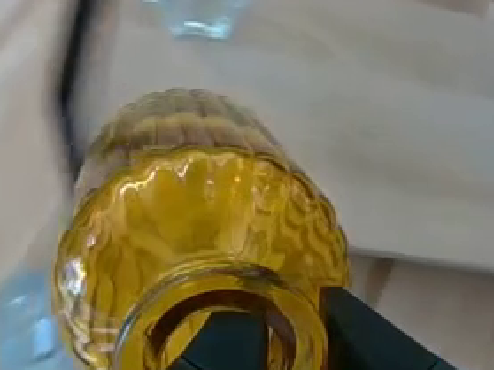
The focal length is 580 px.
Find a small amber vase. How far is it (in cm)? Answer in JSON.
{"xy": [200, 236], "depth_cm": 10.1}
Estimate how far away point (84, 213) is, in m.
0.108
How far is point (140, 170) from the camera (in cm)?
10.5
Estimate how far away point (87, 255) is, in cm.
10.5
